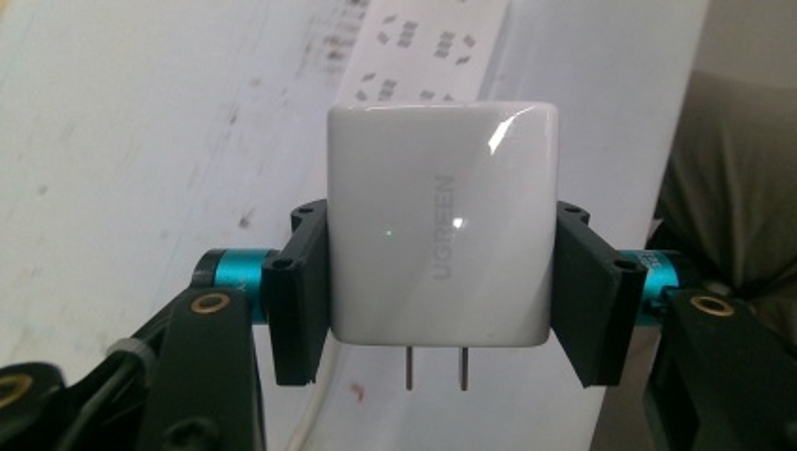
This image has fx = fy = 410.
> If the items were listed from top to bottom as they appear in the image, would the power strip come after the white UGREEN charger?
no
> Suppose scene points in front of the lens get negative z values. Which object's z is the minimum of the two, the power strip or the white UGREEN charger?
the power strip
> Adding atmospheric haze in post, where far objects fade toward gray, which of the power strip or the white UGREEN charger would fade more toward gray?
the power strip
